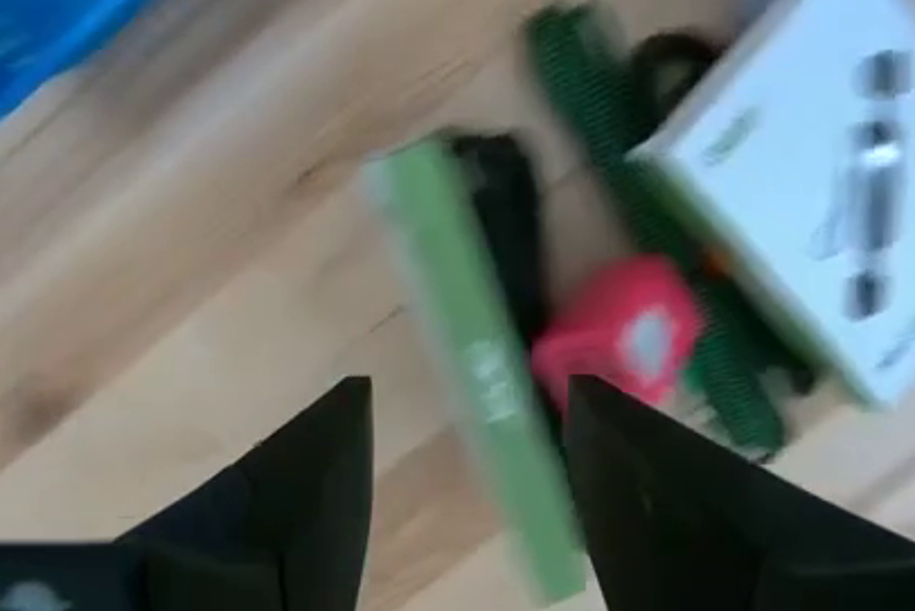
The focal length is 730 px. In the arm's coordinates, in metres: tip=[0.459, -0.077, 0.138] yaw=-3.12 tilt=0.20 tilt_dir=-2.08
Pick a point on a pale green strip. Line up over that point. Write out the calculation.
Pale green strip: pixel (478, 368)
Spot straight below the gripper: (432, 323)
Gap right in the image ≈ 0.011 m
Gap up in the image ≈ -0.011 m
Image right, in the arm's axes = (cos(yaw), sin(yaw)) = (cos(-3.12), sin(-3.12)) = (-1.000, -0.022)
Image up, in the arm's axes = (-sin(yaw), cos(yaw)) = (0.022, -1.000)
Move = gap right * image right + gap up * image up = 0.011 * (-1.000, -0.022) + (-0.011) * (0.022, -1.000) = (-0.011, 0.011) m
New position = tip + move = (0.459, -0.077) + (-0.011, 0.011) = (0.448, -0.066) m
Length of the move = sqrt((-0.011)^2 + 0.011^2) = 0.016 m
Lined up before moving (within 0.02 m)? 0.016 < 0.02, so yes
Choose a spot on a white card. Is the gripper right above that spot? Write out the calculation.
White card: pixel (857, 206)
Spot straight below the gripper: (432, 323)
Gap right in the image ≈ 0.129 m
Gap up in the image ≈ 0.021 m
Image right, in the arm's axes = (cos(yaw), sin(yaw)) = (cos(-3.12), sin(-3.12)) = (-1.000, -0.022)
Image up, in the arm's axes = (-sin(yaw), cos(yaw)) = (0.022, -1.000)
Move = gap right * image right + gap up * image up = 0.129 * (-1.000, -0.022) + 0.021 * (0.022, -1.000) = (-0.129, -0.024) m
New position = tip + move = (0.459, -0.077) + (-0.129, -0.024) = (0.330, -0.101) m
Length of the move = sqrt((-0.129)^2 + (-0.024)^2) = 0.131 m
Lined up (within 0.02 m)? 0.131 >= 0.02, so no
